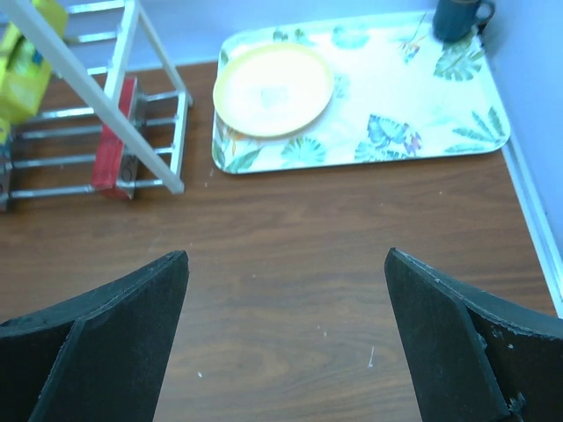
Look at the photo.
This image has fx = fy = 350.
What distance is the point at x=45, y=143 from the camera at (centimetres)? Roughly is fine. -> 61 cm
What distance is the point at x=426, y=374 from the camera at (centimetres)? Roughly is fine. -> 11 cm
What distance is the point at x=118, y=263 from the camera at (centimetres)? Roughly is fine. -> 50 cm
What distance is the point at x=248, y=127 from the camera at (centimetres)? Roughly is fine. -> 55 cm
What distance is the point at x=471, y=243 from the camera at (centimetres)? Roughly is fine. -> 46 cm
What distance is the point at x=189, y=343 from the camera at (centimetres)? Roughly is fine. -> 45 cm
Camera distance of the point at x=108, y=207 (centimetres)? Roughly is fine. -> 54 cm
